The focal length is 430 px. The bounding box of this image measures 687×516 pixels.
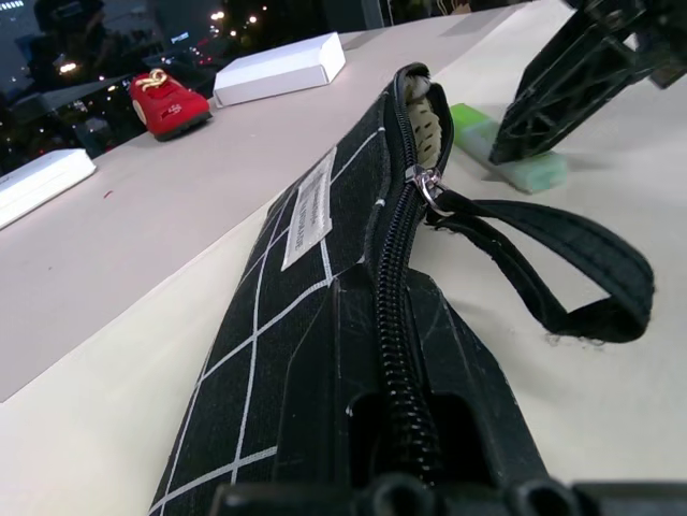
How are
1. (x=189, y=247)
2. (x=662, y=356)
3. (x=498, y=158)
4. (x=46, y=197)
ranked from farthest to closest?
1. (x=46, y=197)
2. (x=189, y=247)
3. (x=498, y=158)
4. (x=662, y=356)

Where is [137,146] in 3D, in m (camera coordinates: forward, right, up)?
(0.585, -0.289, 0.158)

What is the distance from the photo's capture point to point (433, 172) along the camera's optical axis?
10.9cm

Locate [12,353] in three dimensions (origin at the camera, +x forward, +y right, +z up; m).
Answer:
(0.247, -0.198, -0.055)

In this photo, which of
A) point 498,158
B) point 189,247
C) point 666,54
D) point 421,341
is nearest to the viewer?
point 421,341

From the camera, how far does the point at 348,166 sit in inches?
6.01

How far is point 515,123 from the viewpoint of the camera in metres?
0.212

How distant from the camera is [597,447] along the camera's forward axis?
11.2 cm

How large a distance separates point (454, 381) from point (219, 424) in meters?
0.089

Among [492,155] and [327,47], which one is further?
[327,47]

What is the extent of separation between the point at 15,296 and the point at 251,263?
0.777 ft

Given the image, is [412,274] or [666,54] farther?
[666,54]

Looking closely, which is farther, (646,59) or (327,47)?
(327,47)

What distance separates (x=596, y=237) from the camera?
0.281 ft

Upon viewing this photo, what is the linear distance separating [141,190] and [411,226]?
405mm

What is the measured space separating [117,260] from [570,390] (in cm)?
29.6

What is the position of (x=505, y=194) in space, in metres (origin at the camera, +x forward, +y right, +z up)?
(0.218, 0.083, 0.034)

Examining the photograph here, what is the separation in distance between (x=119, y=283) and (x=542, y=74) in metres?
0.273

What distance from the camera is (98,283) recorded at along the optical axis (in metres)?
0.286

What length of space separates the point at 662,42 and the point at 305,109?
1.161 ft

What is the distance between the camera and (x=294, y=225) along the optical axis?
6.68 inches

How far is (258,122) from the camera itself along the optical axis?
1.595ft

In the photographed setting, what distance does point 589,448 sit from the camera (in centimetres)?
11.2
